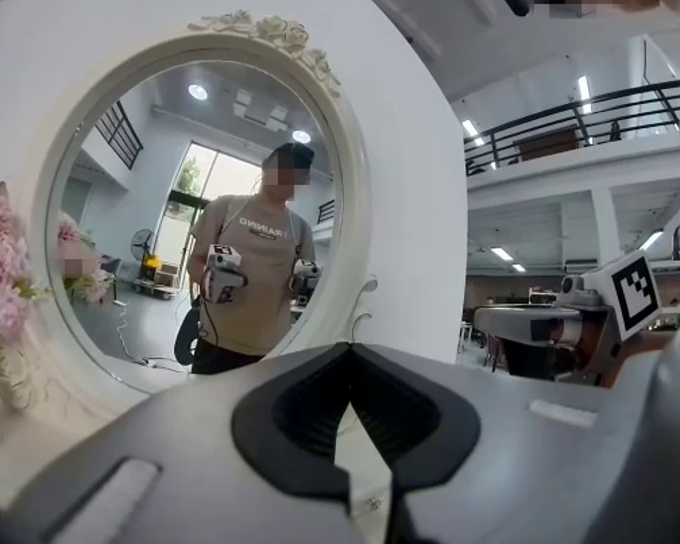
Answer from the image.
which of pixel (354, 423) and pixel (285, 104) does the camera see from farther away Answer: pixel (354, 423)
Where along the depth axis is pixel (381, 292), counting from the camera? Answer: ~45 centimeters
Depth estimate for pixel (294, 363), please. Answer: ~9 centimeters
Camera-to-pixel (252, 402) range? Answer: ~6 centimeters
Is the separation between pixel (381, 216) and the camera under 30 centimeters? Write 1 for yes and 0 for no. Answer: 0
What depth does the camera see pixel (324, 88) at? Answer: ~28 centimeters
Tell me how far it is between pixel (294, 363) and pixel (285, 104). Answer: ~42 centimeters
